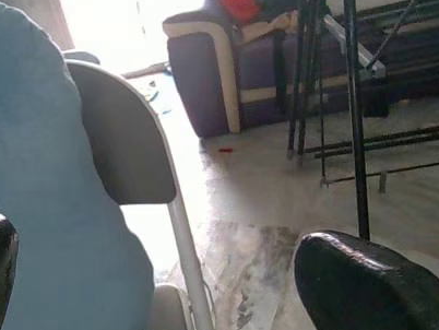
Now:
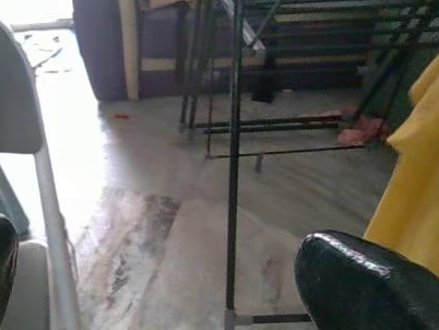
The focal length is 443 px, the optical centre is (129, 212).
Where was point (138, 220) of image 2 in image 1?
[255, 253]
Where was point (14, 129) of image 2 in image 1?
[152, 183]
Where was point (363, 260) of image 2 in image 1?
on the gripper
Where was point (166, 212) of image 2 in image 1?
[284, 243]
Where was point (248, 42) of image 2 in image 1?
[365, 63]
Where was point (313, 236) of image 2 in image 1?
on the gripper
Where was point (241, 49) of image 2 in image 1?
[358, 71]
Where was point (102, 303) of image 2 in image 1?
out of view
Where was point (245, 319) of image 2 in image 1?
out of view
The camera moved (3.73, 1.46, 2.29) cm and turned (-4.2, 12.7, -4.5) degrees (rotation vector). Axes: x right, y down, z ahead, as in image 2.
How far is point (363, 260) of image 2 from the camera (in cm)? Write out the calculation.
In image 1: it moves with the camera, so can't triangulate
Depth ≈ 8.0 cm
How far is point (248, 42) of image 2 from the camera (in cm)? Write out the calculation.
In image 1: (365, 63)
Lens distortion: small
With the camera's turn undone = (365, 63) rotated by (4.2, -12.7, 4.5) degrees = (266, 55)
Parallax in x = 266 - 248 = 18 px
Pixels from centre = 266 - 129 = 137 px
Depth = (focal length · move right - pixels from centre · move ahead) / parallax = (443 · 3.73 - 137 · 2.29) / 18 = (1652.39 - 313.73) / 18 = 1338.66 / 18 = 74.4 cm
